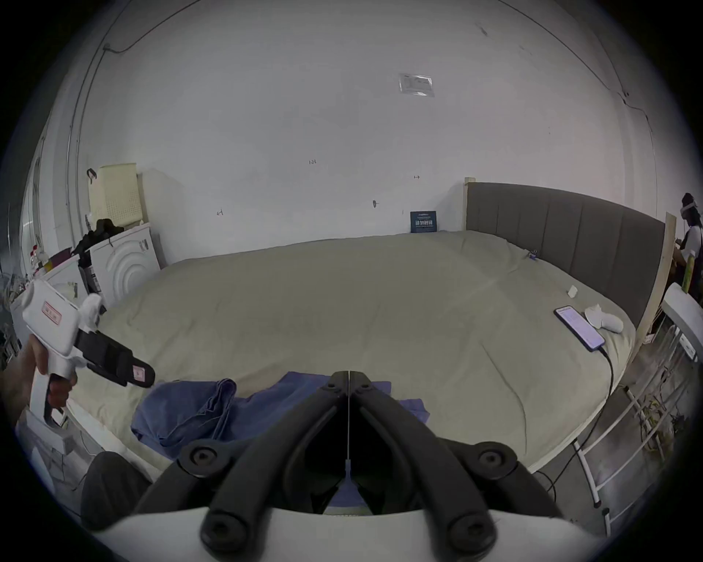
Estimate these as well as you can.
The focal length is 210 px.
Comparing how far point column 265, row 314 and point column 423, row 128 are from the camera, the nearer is point column 265, row 314.
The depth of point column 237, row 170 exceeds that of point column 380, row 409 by 95 centimetres.
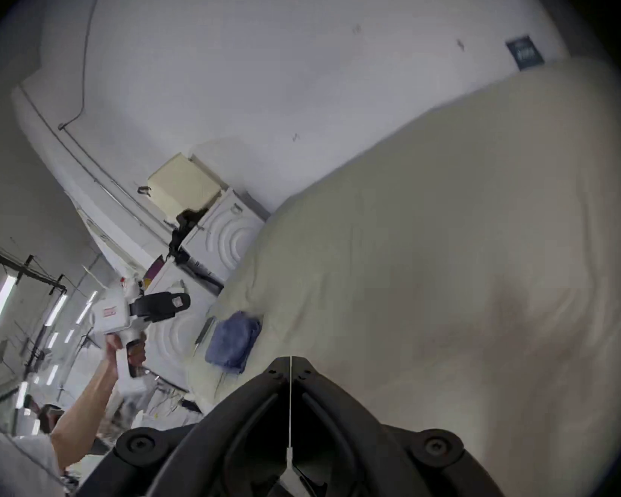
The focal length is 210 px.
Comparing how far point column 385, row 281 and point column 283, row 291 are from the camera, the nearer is point column 385, row 281.
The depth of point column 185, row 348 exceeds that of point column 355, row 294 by 52 centimetres.
